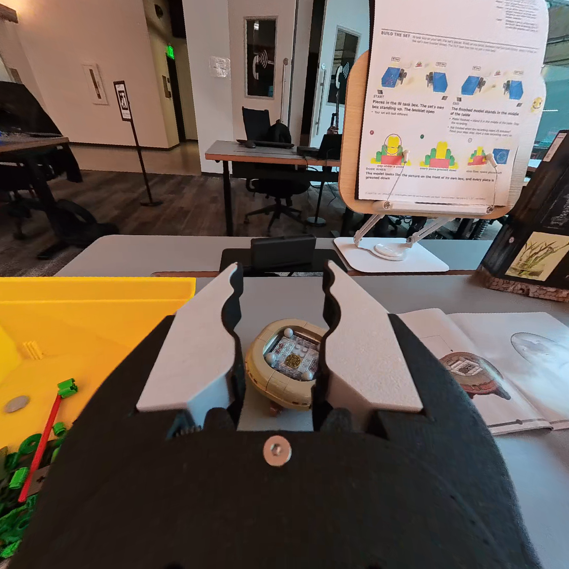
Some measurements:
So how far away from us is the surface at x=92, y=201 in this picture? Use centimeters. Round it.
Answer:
roughly 277 cm
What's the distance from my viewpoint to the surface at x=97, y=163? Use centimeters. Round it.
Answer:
roughly 425 cm
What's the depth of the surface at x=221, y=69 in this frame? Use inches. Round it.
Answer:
roughly 135 in
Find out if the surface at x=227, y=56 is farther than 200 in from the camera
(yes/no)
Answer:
no
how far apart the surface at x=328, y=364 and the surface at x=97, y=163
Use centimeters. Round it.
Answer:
roughly 577 cm
